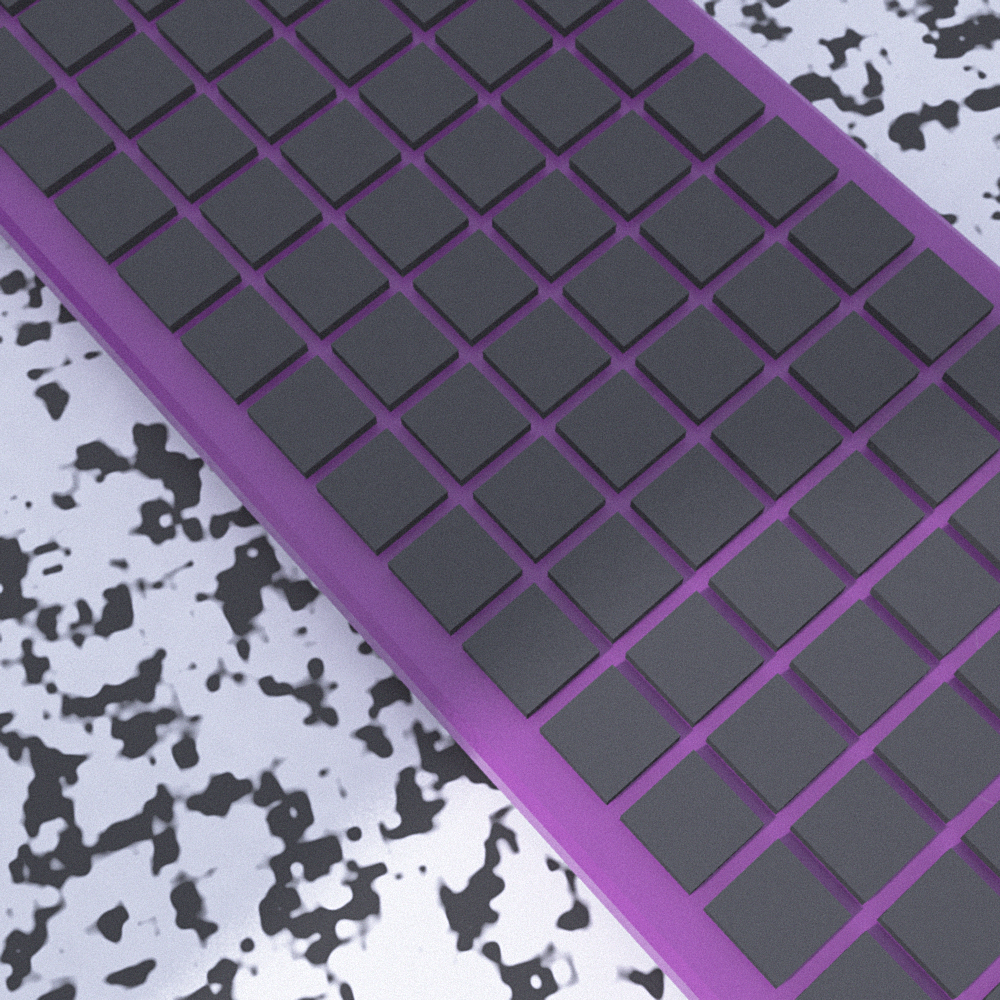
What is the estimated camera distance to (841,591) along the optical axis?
285mm

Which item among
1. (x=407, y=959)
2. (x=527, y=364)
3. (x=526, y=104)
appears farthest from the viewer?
(x=526, y=104)

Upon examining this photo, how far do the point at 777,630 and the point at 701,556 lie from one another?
0.058 feet

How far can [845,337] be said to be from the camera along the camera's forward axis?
0.301m

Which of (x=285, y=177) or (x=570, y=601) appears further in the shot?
(x=285, y=177)

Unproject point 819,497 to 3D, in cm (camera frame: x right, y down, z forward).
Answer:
(5.4, 0.0, 29.0)

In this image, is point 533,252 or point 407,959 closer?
point 407,959

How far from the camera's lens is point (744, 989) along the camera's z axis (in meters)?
0.263

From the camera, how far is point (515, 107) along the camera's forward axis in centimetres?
32.0

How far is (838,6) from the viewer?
348 mm

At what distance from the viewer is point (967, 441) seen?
293 mm

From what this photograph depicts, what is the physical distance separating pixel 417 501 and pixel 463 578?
1.6cm

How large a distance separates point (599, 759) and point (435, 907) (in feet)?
0.124

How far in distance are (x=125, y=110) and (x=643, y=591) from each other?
0.134 meters

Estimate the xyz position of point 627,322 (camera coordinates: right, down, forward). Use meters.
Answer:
(0.023, -0.031, 0.303)

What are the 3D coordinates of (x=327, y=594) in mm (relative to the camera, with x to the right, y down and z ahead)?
(-30, 16, 297)

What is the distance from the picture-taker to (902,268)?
1.015 ft

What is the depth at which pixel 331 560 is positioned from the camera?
11.44 inches

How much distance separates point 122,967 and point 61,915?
14 mm

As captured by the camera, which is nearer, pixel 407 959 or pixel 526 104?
pixel 407 959

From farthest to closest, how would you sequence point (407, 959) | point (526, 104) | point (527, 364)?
point (526, 104)
point (527, 364)
point (407, 959)

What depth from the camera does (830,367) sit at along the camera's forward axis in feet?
0.980

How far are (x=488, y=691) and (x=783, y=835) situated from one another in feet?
0.172
